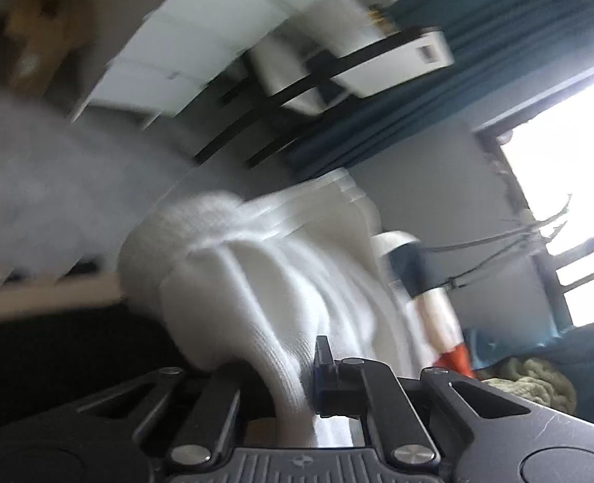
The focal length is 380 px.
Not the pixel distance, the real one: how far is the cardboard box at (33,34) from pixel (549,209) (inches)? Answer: 89.1 in
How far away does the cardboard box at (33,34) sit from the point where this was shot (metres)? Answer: 0.786 m
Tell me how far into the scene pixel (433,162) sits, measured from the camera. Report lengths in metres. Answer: 1.779 m
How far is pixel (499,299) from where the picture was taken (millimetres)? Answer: 1637 mm
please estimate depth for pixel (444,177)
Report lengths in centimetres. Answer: 175.8 cm
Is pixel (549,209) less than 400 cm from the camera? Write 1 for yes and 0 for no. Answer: 1
